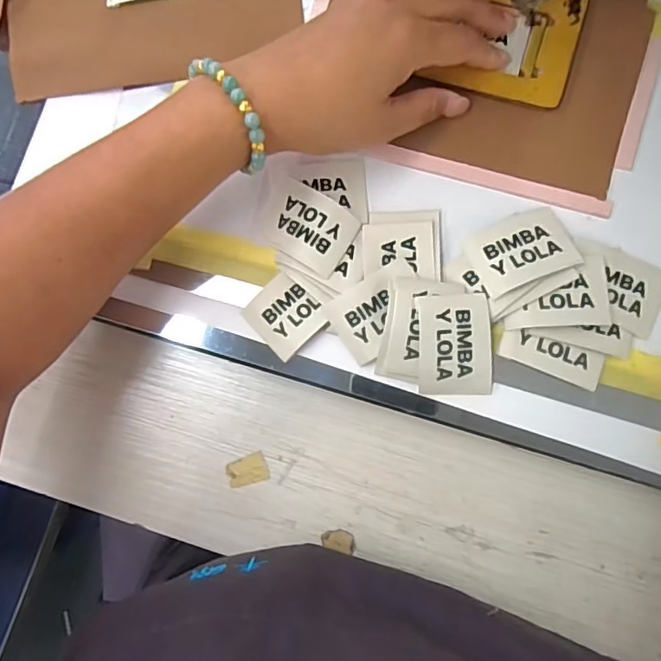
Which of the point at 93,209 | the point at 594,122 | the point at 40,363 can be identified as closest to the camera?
the point at 93,209

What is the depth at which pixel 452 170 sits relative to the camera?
313 millimetres

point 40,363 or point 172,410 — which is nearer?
point 40,363

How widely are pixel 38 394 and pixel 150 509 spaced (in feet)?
0.338

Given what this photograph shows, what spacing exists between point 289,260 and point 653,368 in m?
0.214

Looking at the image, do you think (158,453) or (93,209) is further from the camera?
(158,453)

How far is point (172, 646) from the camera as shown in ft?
0.661

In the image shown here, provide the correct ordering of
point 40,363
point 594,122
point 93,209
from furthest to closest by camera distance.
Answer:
point 594,122, point 40,363, point 93,209

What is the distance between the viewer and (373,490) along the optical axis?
1.026 ft

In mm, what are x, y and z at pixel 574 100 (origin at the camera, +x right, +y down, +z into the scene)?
(146, -137, 310)

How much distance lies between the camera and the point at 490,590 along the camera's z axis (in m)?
0.301

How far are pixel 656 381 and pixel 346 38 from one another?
0.247 metres

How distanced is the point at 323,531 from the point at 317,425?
0.207ft

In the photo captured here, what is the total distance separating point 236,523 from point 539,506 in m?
0.180

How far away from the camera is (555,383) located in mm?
290

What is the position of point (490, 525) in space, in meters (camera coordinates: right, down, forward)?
(0.094, 0.115, 0.305)

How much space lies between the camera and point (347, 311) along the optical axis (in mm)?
295

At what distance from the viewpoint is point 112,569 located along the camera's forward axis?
465 millimetres

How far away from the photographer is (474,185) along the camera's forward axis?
1.024 ft

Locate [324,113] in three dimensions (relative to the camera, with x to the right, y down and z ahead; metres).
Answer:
(-0.003, -0.110, 0.264)

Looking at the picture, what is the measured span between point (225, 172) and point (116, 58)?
5.65 inches

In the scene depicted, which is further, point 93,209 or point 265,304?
point 265,304

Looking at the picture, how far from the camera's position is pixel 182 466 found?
324 mm
